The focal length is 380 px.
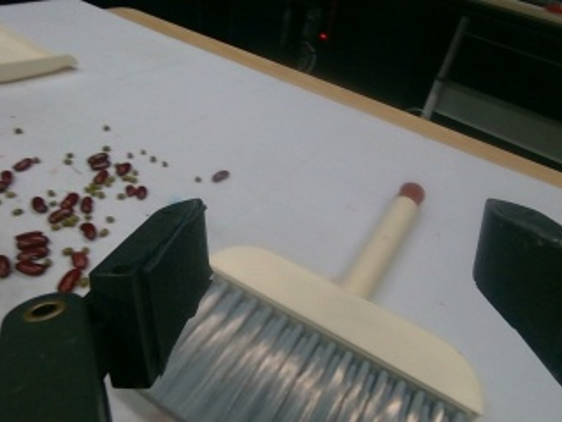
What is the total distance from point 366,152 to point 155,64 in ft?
0.943

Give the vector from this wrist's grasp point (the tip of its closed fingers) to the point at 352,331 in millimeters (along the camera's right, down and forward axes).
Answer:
(20, 58, 92)

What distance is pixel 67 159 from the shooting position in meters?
0.312

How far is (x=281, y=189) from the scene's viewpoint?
322 millimetres

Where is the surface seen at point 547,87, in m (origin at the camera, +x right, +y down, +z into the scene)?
(0.990, -0.461, 1.334)

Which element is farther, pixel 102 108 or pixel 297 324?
pixel 102 108

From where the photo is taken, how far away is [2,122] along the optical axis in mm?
342

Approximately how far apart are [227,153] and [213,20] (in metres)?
1.301

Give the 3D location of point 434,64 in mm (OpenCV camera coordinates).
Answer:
(645, -615, 1546)

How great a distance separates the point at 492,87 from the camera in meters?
1.444

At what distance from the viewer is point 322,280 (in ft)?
0.754

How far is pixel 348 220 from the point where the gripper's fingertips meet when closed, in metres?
0.193

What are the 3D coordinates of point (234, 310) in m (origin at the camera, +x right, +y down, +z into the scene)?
(-0.025, 0.055, 0.215)

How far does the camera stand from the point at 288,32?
5.585 ft

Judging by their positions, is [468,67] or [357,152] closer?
[357,152]

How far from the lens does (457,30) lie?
1.419 m

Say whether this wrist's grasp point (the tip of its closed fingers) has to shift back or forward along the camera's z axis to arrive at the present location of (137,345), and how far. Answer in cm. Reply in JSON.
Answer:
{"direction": "back", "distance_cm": 4.3}

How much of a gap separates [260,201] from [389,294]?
0.121m

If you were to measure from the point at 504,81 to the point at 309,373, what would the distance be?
159.8 cm

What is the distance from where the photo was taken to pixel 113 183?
0.298 meters

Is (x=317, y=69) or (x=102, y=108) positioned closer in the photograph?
(x=102, y=108)

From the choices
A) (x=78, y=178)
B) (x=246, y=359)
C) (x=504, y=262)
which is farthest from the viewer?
(x=78, y=178)

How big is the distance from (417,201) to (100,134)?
28.3 cm

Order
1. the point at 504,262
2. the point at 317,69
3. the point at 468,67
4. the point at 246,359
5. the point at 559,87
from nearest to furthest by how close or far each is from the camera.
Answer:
the point at 504,262
the point at 246,359
the point at 559,87
the point at 468,67
the point at 317,69

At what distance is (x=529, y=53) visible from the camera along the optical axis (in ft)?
4.313

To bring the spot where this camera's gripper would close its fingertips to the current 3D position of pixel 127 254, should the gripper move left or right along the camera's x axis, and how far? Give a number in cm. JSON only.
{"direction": "left", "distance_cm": 4.6}

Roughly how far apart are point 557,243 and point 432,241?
23.7 cm
